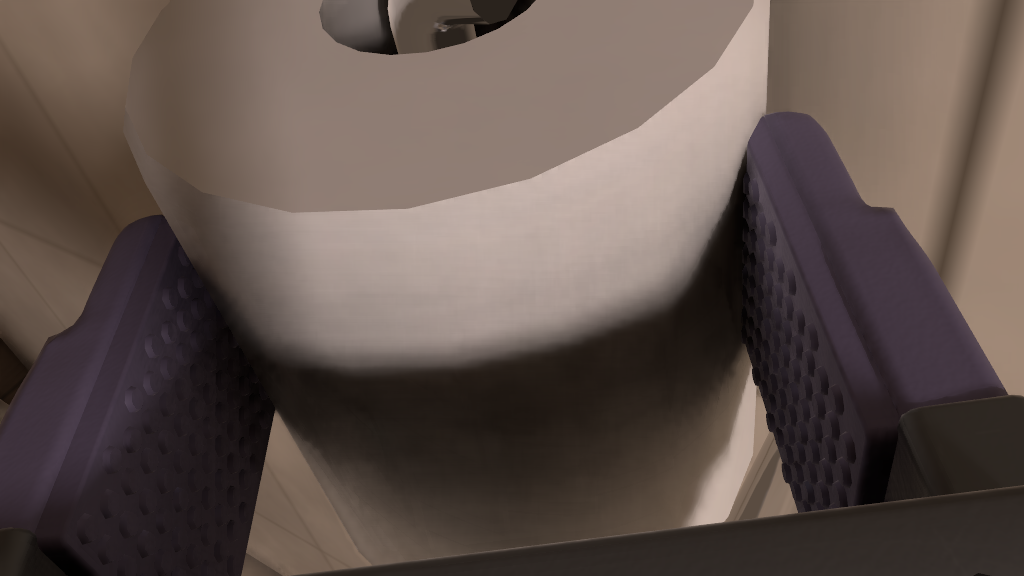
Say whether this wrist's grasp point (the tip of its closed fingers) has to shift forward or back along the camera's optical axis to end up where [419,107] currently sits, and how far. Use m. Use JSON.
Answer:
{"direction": "back", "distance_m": 0.030}

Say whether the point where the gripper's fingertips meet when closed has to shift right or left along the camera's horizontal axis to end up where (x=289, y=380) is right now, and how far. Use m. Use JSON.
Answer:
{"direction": "left", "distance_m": 0.025}

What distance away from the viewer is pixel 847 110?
0.184 meters

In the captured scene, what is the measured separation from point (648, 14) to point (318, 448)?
78mm

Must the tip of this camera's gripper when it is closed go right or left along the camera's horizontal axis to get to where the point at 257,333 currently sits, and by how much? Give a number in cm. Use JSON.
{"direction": "left", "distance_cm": 2.8}

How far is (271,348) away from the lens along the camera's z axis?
11.2 cm

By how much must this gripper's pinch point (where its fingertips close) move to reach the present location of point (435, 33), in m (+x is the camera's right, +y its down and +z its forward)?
(-0.007, -0.035, 0.001)

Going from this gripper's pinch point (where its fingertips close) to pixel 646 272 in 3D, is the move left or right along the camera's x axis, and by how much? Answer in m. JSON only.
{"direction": "right", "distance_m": 0.021}

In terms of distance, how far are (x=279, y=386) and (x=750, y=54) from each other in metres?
0.077

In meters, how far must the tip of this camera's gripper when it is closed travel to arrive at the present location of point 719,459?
0.052

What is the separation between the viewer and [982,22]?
0.516ft

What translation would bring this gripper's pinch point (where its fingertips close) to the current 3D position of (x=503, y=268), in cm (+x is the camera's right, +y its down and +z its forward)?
(0.4, 0.1, -3.8)

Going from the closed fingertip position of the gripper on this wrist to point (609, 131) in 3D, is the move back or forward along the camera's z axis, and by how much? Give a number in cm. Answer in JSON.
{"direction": "back", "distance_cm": 4.0}

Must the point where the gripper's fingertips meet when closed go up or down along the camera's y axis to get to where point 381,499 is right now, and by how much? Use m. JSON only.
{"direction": "down", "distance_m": 0.035}

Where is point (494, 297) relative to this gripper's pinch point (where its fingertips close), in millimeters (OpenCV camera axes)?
(3, 5, -36)

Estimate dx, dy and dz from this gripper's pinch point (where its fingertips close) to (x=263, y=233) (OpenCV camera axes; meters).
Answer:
(-0.022, -0.002, -0.038)

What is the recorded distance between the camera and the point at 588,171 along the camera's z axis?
9.0 cm

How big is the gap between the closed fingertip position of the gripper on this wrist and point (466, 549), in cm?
4.4

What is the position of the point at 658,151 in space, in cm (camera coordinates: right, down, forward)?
(1.6, -1.5, 9.3)

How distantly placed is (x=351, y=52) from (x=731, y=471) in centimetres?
9.5
